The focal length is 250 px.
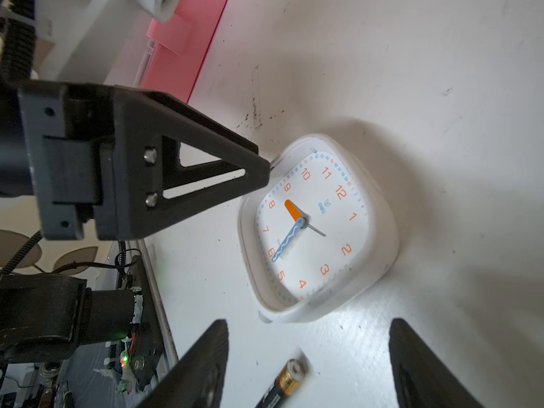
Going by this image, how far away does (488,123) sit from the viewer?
4.09 inches

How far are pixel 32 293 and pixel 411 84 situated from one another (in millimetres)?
432

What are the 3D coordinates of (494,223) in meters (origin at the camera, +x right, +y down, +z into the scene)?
(0.099, 0.008, 0.097)

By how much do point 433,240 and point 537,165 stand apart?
2.03 inches

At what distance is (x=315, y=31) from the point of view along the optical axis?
21.3cm

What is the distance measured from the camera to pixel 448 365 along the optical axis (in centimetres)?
10.3

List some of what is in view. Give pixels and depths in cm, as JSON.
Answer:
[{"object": "alarm", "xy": [313, 227], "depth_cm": 14.8}, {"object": "battery", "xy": [283, 385], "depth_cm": 16.1}]

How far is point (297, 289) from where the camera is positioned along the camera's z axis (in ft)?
0.483

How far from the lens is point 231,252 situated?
0.811ft

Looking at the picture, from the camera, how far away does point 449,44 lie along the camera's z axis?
0.404ft

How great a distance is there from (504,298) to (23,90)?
21.2 cm

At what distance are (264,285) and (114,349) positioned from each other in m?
0.397

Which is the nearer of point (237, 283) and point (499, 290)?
point (499, 290)

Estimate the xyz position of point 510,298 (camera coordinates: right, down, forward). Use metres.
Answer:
(0.099, 0.036, 0.090)

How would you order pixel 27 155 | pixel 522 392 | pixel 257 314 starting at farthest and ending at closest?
pixel 257 314
pixel 27 155
pixel 522 392

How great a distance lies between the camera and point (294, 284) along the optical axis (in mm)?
150

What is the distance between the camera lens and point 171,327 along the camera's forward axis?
0.317 m

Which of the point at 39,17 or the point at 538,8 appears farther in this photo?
the point at 39,17
